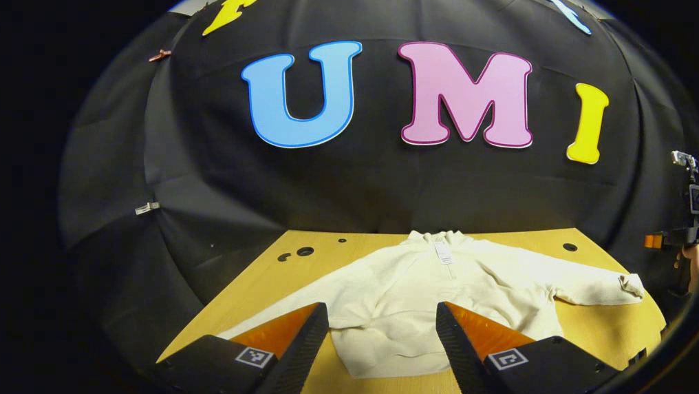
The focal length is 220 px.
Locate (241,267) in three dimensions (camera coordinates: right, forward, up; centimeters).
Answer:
(-42.8, 74.3, -29.6)

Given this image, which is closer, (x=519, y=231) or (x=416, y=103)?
(x=416, y=103)

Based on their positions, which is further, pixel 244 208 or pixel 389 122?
pixel 244 208

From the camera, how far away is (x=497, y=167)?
1.545ft

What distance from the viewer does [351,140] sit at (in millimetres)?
539

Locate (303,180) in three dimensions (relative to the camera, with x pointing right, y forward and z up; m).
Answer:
(-0.135, 0.636, 0.056)

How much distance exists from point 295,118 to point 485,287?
0.646 m

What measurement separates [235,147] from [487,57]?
756 millimetres

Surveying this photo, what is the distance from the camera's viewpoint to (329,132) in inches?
21.15

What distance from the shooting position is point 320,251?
2.063 feet

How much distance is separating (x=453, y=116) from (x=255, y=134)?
1.762ft

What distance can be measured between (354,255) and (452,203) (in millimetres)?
318

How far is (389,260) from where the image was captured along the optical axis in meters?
0.523

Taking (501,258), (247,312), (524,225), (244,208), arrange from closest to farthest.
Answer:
(247,312) < (501,258) < (524,225) < (244,208)

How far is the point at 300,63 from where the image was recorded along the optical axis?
46.7 centimetres

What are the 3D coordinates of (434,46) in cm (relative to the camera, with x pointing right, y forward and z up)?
(17.4, 37.1, 40.4)

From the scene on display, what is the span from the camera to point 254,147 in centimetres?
61.2

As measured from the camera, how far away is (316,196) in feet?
2.168

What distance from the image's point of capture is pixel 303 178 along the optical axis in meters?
0.631

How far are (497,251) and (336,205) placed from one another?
0.490 m

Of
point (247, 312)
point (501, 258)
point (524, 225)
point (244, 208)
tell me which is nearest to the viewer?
point (247, 312)

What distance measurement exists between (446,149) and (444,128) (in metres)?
0.062

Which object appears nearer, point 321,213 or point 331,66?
point 331,66
